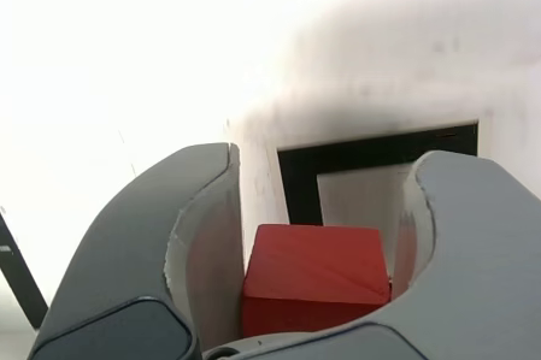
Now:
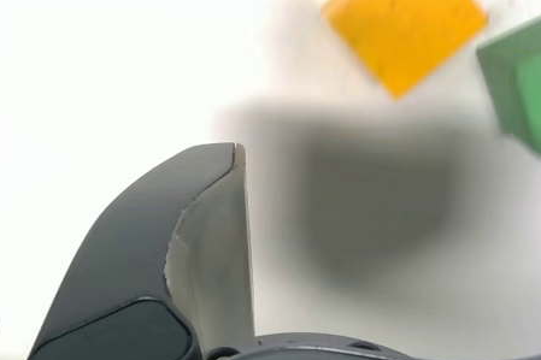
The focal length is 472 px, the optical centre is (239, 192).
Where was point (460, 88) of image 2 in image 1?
out of view
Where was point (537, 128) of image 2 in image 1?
out of view
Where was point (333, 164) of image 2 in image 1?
out of view
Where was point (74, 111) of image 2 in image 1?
out of view
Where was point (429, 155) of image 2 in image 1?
out of view
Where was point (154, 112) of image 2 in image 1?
out of view
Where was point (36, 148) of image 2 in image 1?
out of view
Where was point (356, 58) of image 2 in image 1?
out of view
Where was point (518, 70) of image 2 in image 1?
out of view
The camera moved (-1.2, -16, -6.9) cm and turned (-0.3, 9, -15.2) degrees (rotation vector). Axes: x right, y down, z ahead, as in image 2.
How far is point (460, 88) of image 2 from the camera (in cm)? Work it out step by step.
Same point in image 1: out of view, so can't triangulate
Depth by eye ≈ 20.9 cm
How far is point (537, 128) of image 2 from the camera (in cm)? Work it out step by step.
Same point in image 1: out of view, so can't triangulate
Depth by eye ≈ 17.5 cm
